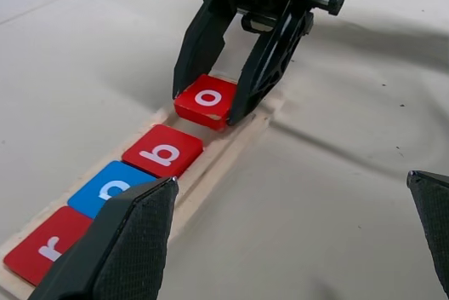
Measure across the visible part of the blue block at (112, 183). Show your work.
Physical size: about 3.3 cm
Edge pixels: (73, 208), (136, 169)
Apparent size = sqrt((136 - 73)^2 + (208 - 169)^2) = 74 px
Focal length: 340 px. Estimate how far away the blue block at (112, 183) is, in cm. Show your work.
Depth = focal length * physical size / apparent size = 340 * 3.3 / 74 = 15.2 cm
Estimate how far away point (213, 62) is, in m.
0.210
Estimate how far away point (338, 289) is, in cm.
13.8
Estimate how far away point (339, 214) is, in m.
0.164
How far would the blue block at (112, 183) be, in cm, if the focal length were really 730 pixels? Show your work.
Depth = focal length * physical size / apparent size = 730 * 3.3 / 74 = 32.6 cm
